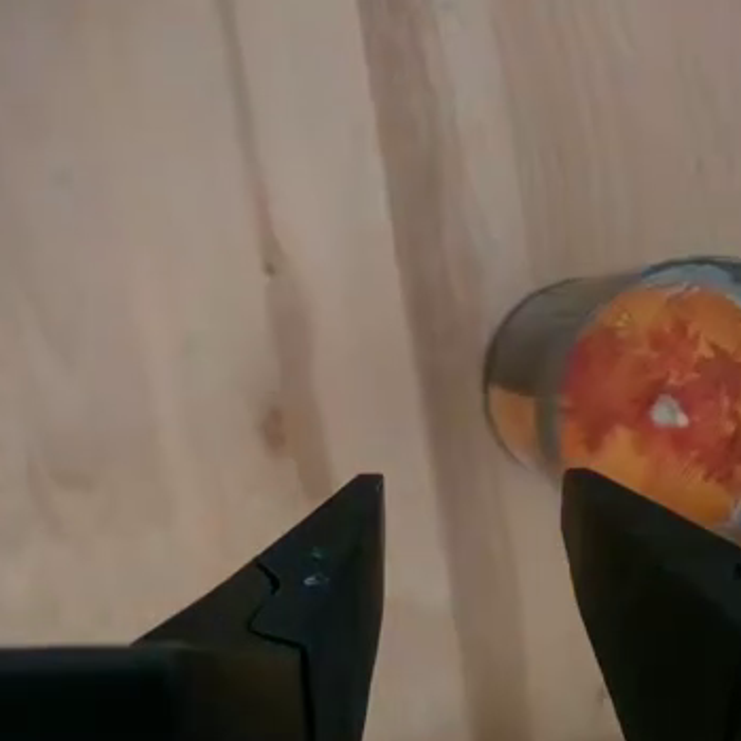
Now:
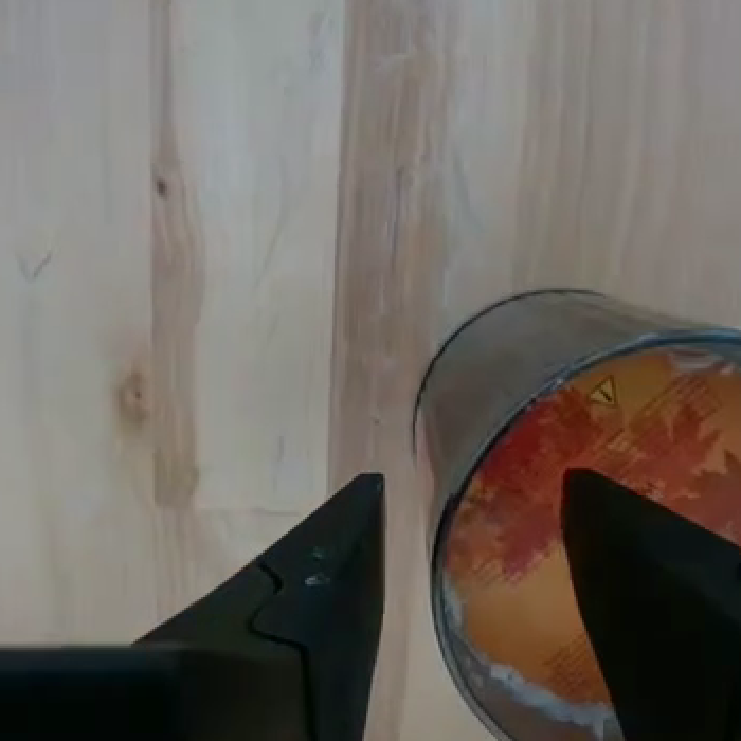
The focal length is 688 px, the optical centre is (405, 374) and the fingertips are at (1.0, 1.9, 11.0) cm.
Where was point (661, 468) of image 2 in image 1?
[672, 361]
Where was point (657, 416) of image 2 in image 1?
[660, 327]
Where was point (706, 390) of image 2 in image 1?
[685, 304]
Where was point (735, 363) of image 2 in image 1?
[699, 283]
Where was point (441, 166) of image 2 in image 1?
[465, 213]
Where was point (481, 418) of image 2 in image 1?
[543, 370]
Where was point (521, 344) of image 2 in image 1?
[554, 318]
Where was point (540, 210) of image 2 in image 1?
[540, 227]
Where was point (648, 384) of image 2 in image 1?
[649, 308]
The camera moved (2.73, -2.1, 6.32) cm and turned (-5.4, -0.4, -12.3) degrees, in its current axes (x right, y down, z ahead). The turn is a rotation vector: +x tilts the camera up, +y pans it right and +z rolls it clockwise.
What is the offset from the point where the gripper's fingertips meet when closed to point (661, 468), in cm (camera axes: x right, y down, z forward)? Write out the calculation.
In image 1: (672, 361)
Lens distortion: small
With the camera's turn undone = (672, 361) rotated by (5.4, 0.4, 12.3) degrees = (682, 354)
Shift in y = 354 - 468 = -114 px
Pixels from centre = 354 - 374 = -20 px
Depth = (focal length * move down - pixels from centre * move ahead) / shift = (688 * (-2.1) - (-20) * 6.32) / (-114) = (-1444.8 - (-126.4)) / (-114) = -1318.4 / (-114) = 11.6 cm
Right of the camera = (x - centre x) * depth / focal length = (661 - 405) * 11.6 / 688 = 4.3 cm
Down from the camera = (y - centre y) * depth / focal length = (468 - 374) * 11.6 / 688 = 1.6 cm
From the fingertips = (right, down, depth) - fingertips = (4.3, 1.6, 11.6) - (1.0, 1.9, 11.0) = (3.3, -0.3, 0.6) cm
Is that point where the fingertips would close? maybe
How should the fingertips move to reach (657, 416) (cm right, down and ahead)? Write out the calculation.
In image 1: (660, 327)
Lens distortion: small
With the camera's turn undone = (660, 327) rotated by (5.4, 0.4, 12.3) degrees = (678, 318)
Shift in y = 318 - 416 = -98 px
Pixels from centre = 318 - 374 = -56 px
Depth = (focal length * move down - pixels from centre * move ahead) / shift = (688 * (-2.1) - (-56) * 6.32) / (-98) = (-1444.8 - (-353.92)) / (-98) = -1090.88 / (-98) = 11.1 cm
Right of the camera = (x - centre x) * depth / focal length = (657 - 405) * 11.1 / 688 = 4.1 cm
Down from the camera = (y - centre y) * depth / focal length = (416 - 374) * 11.1 / 688 = 0.7 cm
From the fingertips = (right, down, depth) - fingertips = (4.1, 0.7, 11.1) - (1.0, 1.9, 11.0) = (3.1, -1.2, 0.1) cm
Is that point where the fingertips would close? maybe
